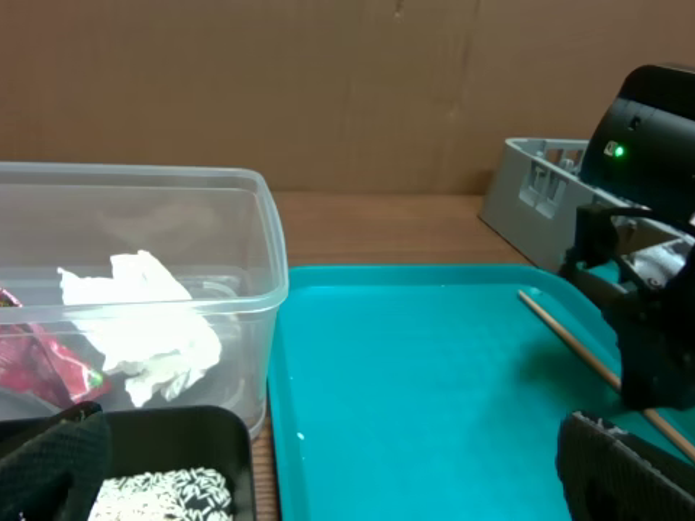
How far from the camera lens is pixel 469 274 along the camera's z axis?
0.471 metres

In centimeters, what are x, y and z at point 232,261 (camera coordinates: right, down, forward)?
(-10.0, 0.1, 40.6)

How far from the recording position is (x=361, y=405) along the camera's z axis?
12.44 inches

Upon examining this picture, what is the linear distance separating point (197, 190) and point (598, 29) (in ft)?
1.810

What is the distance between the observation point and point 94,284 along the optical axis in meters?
0.330

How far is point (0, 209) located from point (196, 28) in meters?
0.283

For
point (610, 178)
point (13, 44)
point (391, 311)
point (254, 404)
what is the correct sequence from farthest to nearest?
point (13, 44) > point (391, 311) > point (254, 404) > point (610, 178)

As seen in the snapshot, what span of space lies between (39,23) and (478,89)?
0.503m

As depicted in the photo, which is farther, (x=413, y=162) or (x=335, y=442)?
(x=413, y=162)

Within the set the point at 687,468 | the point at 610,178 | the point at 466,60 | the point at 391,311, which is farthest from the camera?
the point at 466,60

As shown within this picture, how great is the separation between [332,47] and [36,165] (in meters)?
0.341

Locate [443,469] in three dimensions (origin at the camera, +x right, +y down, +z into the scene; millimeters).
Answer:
(57, 125, 281)

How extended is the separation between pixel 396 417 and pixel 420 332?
3.84 inches

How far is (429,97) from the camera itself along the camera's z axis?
0.600 meters

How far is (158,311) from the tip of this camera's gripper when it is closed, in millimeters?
150

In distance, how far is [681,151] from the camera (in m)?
0.225

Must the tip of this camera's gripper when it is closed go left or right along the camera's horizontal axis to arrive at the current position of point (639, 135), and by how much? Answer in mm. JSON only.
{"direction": "right", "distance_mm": 148}

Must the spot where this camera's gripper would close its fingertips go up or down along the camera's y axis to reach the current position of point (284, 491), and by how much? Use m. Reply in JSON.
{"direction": "down", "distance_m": 0.088}

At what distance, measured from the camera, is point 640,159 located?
237mm

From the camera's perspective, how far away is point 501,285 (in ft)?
1.556

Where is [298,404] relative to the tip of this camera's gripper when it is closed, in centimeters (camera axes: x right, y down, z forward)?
(-2.9, 6.1, 21.6)

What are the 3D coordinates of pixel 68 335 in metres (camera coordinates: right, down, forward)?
(-0.132, 0.035, 0.219)

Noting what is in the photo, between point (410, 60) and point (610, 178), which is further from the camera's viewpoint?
point (410, 60)

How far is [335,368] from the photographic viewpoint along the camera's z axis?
34.5cm

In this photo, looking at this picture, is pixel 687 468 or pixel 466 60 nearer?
pixel 687 468

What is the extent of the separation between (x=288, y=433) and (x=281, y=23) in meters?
0.436

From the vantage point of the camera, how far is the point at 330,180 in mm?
628
